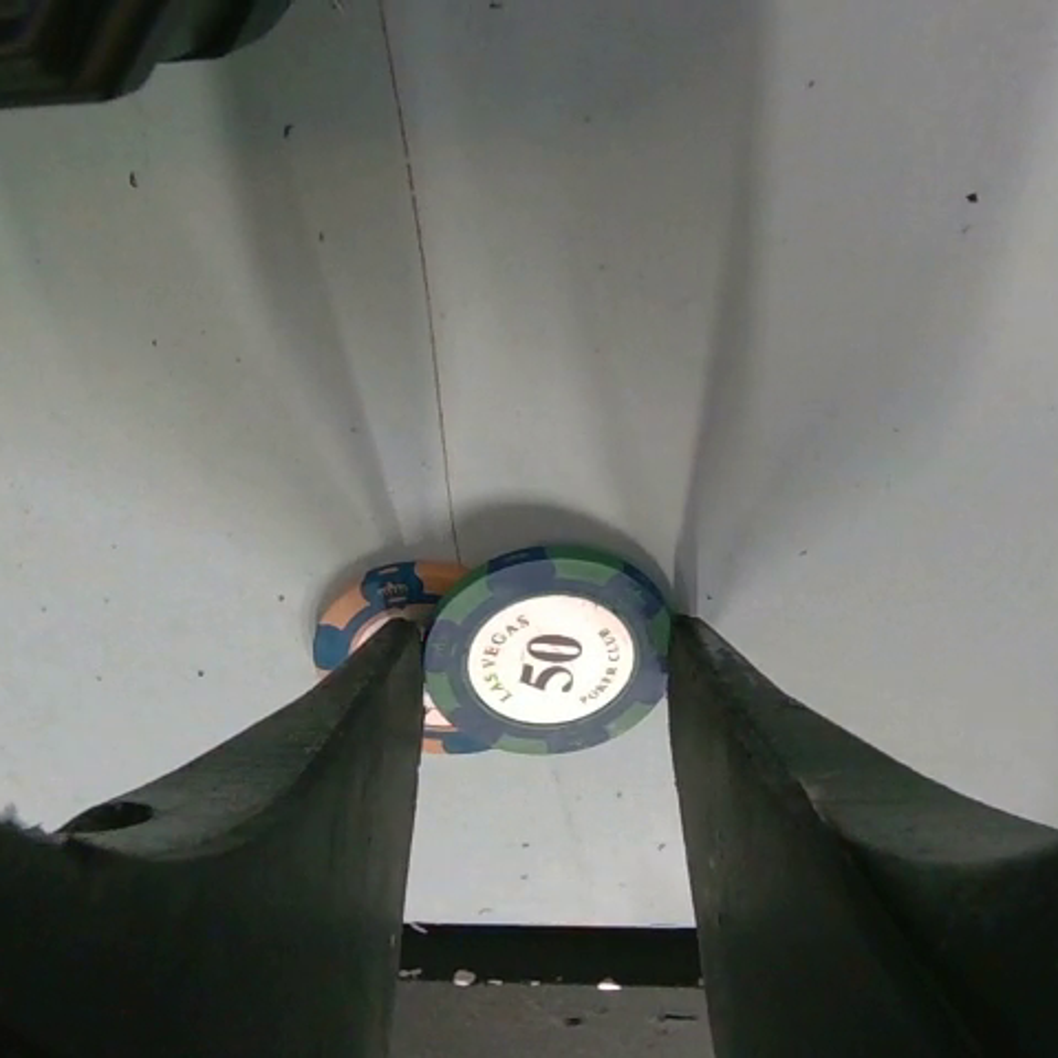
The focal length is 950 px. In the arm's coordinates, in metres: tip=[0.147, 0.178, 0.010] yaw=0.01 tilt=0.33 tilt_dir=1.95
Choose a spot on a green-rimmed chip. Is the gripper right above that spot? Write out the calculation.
Green-rimmed chip: pixel (552, 629)
Where the gripper would land: (547, 642)
Offset right in the image ≈ 0.001 m
Offset up in the image ≈ 0.006 m
Image right, in the arm's axes = (cos(yaw), sin(yaw)) = (cos(0.01), sin(0.01)) = (1.000, 0.010)
Image up, in the arm's axes = (-sin(yaw), cos(yaw)) = (-0.010, 1.000)
Move = offset right · image right + offset up · image up = 0.001 · (1.000, 0.010) + 0.006 · (-0.010, 1.000) = (0.001, 0.006) m
New position = tip + move = (0.147, 0.178) + (0.001, 0.006) = (0.148, 0.184) m
Distance to move = √(0.001² + 0.006²) = 0.006 m
Lined up (within 0.02 m)? 0.006 < 0.02, so yes
